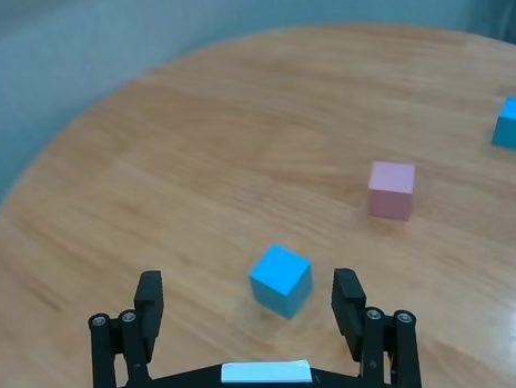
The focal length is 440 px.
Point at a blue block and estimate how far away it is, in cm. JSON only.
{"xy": [281, 278], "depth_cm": 27.5}
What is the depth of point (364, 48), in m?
0.519
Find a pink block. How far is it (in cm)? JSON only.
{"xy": [392, 183], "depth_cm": 31.6}
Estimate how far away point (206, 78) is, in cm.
53.9
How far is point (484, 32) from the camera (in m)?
1.186
